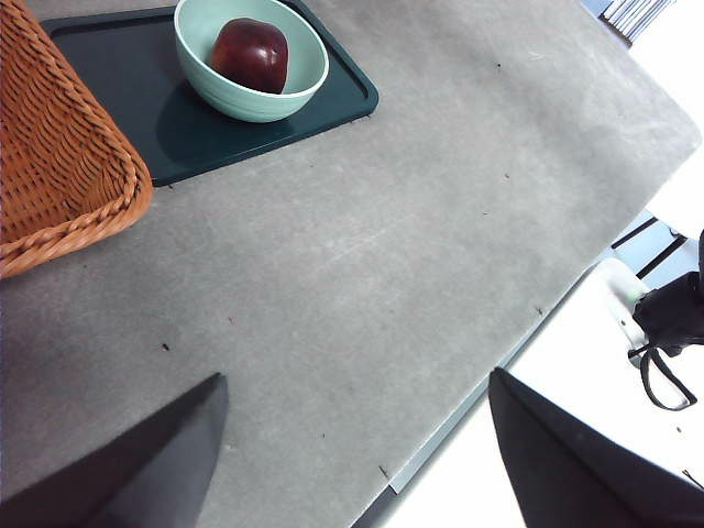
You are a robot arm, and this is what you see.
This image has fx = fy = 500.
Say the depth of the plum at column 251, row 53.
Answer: It's 38.4 centimetres away.
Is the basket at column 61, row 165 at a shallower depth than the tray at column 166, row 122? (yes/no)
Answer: Yes.
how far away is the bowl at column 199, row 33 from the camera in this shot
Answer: 40.9 centimetres.
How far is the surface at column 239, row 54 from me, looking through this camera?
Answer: Around 38.4 centimetres.
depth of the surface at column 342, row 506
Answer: Its depth is about 30.6 centimetres.
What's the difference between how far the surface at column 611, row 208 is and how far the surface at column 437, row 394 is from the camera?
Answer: Just about 22.4 centimetres.
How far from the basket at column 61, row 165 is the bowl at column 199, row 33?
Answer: Straight line: 16.8 centimetres.
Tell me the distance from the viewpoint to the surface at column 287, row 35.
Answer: I'd say 43.7 centimetres.
